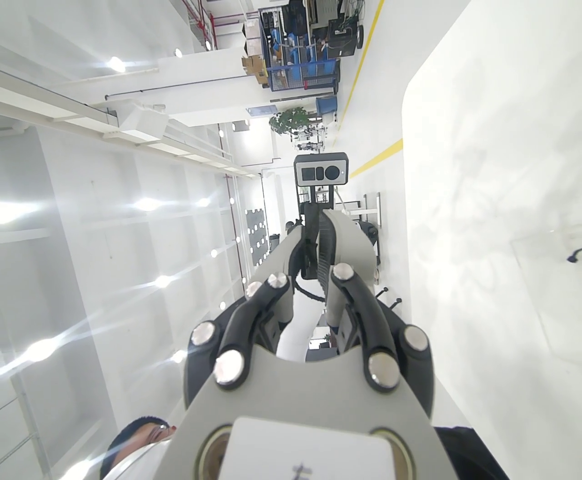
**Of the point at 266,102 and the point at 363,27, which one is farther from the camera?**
The point at 266,102.

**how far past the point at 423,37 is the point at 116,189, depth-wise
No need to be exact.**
319 centimeters.

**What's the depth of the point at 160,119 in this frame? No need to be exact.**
500 centimeters.

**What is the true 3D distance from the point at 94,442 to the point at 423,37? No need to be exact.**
748 centimeters.

